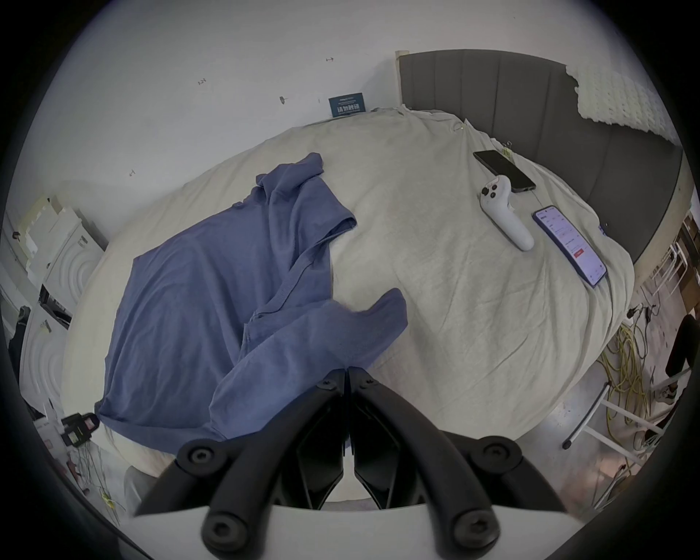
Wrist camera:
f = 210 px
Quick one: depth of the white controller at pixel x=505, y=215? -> 23.7 centimeters
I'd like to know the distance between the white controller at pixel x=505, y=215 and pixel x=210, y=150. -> 124.4 centimeters
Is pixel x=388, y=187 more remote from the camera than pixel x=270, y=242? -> Yes
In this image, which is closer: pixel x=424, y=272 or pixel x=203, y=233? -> Pixel x=424, y=272
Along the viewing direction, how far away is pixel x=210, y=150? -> 77.5 centimeters
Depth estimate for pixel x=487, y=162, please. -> 33.7 centimeters
